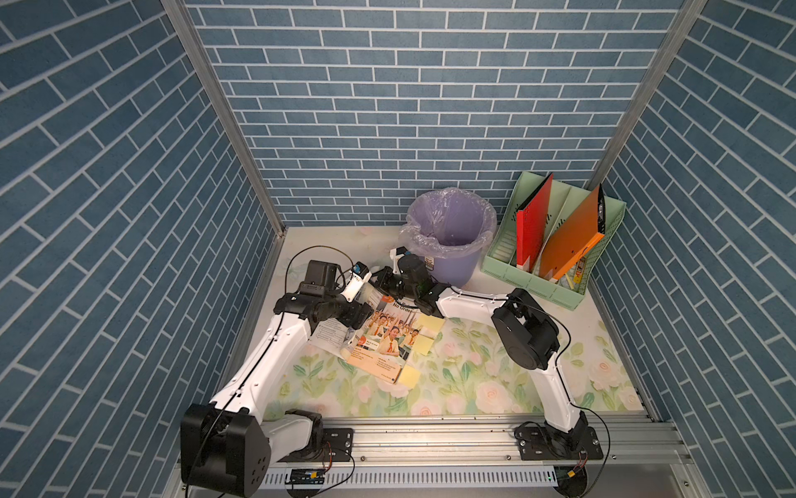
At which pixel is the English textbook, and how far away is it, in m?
(381, 346), 0.901 m
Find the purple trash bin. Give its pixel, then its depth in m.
(447, 227), 1.041 m
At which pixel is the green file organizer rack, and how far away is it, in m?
(548, 238), 1.147 m
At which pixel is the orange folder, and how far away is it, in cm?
(578, 233), 80.4 cm
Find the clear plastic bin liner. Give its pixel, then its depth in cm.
(443, 223), 102.3 cm
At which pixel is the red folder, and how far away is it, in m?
(532, 220), 0.888 m
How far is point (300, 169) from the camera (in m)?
1.063
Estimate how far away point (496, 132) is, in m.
0.959
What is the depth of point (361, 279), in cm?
73.7
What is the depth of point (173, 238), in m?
0.712
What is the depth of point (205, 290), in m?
0.827
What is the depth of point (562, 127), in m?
0.951
